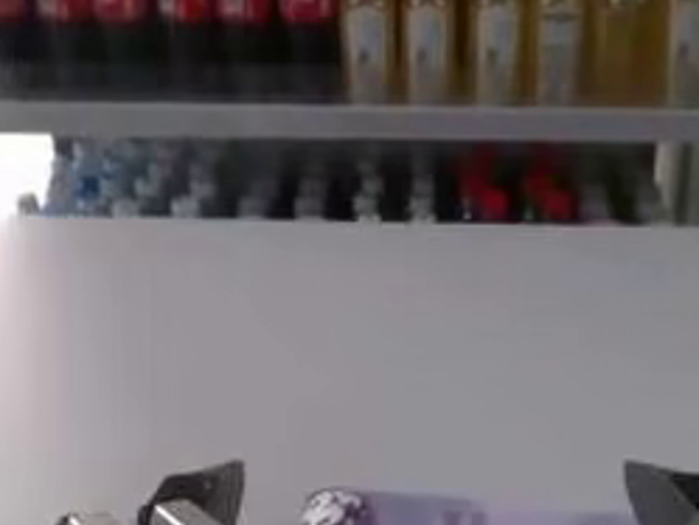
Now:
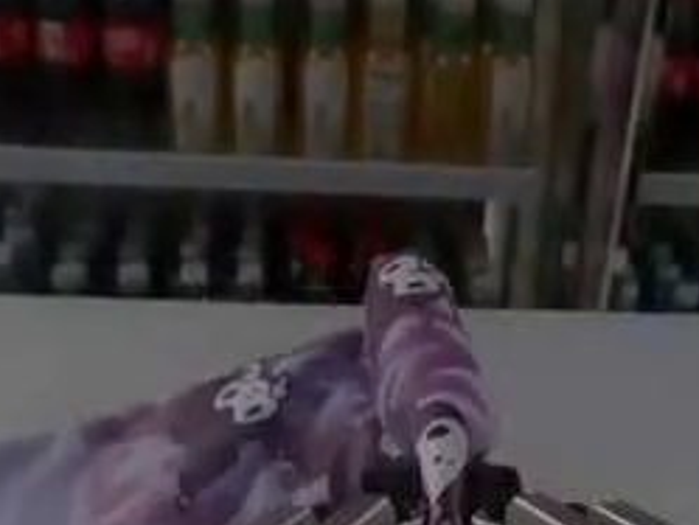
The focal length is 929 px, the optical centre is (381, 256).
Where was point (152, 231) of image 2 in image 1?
[327, 184]
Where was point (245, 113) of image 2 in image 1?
[418, 62]
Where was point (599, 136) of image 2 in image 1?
out of view
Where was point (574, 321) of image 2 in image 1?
out of view
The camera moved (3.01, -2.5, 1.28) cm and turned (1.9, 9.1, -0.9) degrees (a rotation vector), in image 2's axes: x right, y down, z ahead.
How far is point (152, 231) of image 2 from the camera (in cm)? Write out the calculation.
Match in image 1: (327, 184)
Lens distortion: small
Without the rotation = (327, 184) rotated by (-1.9, -9.1, 0.9) degrees = (177, 212)
Parallax in x = 177 − 152 = 25 px
Pixels from centre = 177 − 381 = -204 px
Depth = (focal length × move right − pixels from centre × move ahead) / parallax = (929 × 3.01 − (-204) × 1.28) / 25 = (2796.29 − (-261.12)) / 25 = 3057.41 / 25 = 122.3 cm
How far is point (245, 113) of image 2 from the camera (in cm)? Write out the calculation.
Match in image 1: (418, 62)
Lens distortion: small
Without the rotation = (418, 62) rotated by (-1.9, -9.1, 0.9) degrees = (273, 92)
Parallax in x = 273 − 245 = 28 px
Pixels from centre = 273 − 381 = -108 px
Depth = (focal length × move right − pixels from centre × move ahead) / parallax = (929 × 3.01 − (-108) × 1.28) / 28 = (2796.29 − (-138.24)) / 28 = 2934.53 / 28 = 104.8 cm
